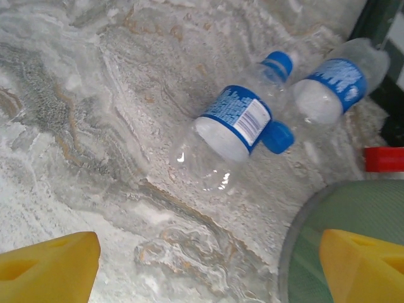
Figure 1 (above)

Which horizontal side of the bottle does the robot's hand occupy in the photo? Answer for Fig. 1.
Left
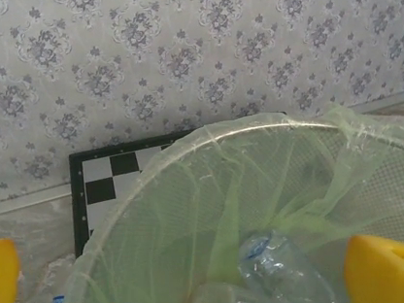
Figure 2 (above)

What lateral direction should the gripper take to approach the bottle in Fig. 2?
Right
